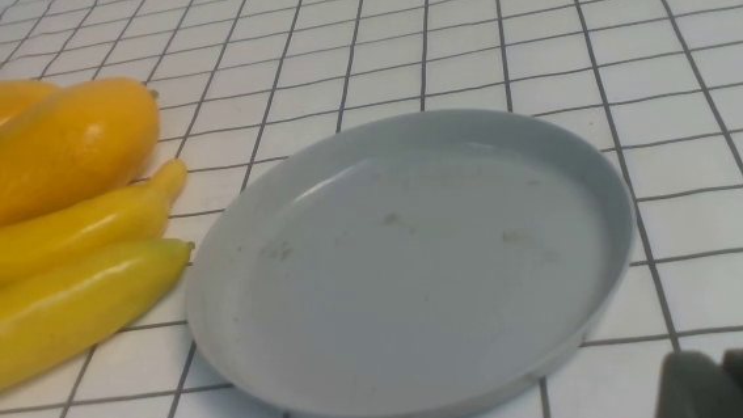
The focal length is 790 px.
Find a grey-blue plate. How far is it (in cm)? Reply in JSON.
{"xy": [577, 326], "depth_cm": 30.9}
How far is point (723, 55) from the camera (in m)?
0.433
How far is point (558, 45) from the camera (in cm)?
47.7
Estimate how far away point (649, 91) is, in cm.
42.2
